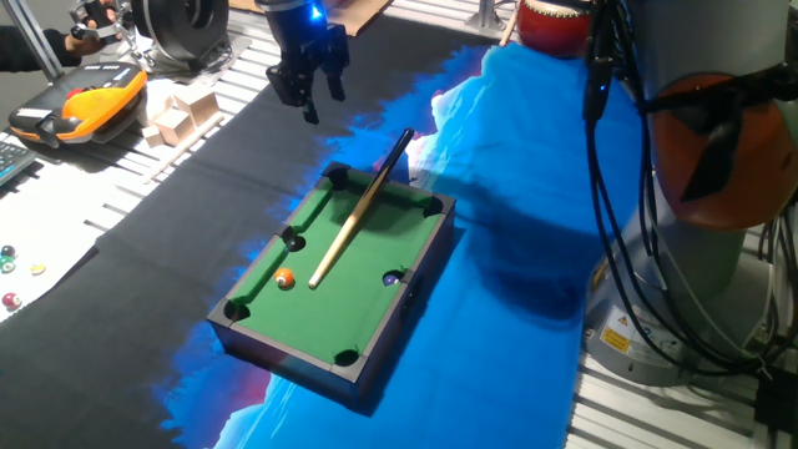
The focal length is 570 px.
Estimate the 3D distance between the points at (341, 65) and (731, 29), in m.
0.515
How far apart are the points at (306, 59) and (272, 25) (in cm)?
5.9
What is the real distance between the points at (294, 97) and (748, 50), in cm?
51.7
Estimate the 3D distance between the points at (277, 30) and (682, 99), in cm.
47.8
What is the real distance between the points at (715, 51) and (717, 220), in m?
0.142
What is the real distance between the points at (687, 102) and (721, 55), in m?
0.043
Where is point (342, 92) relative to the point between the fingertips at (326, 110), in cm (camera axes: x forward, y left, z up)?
0.1, -2.3, 2.6
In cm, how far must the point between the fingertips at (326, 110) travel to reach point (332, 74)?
5.2
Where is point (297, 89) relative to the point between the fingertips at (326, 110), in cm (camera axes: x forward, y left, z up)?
-4.9, 3.3, 1.9
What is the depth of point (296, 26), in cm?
70.8
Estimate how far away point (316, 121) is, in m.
0.810
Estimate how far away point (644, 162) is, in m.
0.549
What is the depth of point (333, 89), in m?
0.840
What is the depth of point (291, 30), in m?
0.710
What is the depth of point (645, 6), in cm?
47.7
